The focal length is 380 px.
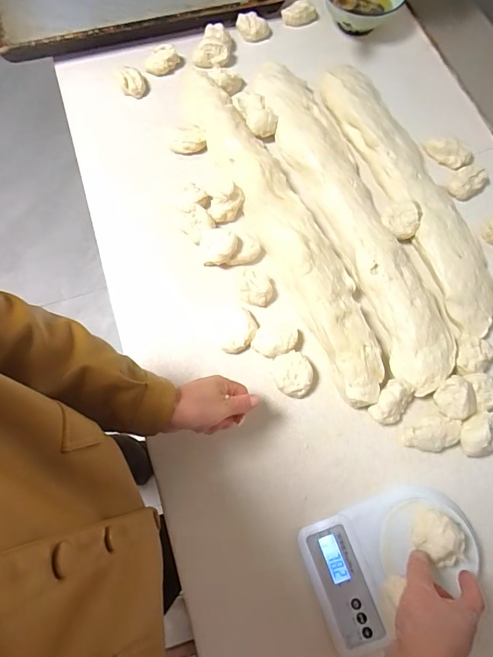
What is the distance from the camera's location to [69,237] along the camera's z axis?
158.2cm

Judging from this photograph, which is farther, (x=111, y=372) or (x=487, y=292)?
(x=487, y=292)

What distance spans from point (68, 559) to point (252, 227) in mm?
521

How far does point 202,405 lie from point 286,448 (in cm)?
16.5

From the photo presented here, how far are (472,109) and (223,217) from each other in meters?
0.49

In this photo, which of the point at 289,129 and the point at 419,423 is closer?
the point at 419,423

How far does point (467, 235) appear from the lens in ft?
1.96

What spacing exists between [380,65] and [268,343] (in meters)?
0.61

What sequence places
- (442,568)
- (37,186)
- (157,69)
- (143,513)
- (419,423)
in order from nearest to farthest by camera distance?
(143,513) → (442,568) → (419,423) → (157,69) → (37,186)

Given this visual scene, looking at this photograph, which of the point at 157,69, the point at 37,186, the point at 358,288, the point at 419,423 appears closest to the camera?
the point at 419,423

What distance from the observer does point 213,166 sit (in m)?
0.68

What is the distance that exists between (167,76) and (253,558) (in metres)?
0.84

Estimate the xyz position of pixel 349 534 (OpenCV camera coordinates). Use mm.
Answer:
(126, 254, 473)

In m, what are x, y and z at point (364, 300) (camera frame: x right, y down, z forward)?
(0.184, -0.044, 0.599)

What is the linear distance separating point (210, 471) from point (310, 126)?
58.7cm

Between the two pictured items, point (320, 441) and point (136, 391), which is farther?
point (320, 441)

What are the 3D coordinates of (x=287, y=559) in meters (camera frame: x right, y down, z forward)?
(0.051, 0.289, 0.480)

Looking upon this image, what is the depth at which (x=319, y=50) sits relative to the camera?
781 mm

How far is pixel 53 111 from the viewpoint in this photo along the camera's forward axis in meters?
1.60

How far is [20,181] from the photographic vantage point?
168.9 cm

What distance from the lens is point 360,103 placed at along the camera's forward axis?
2.152 ft

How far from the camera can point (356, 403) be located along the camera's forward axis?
521 mm

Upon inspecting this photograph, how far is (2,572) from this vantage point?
0.17 m
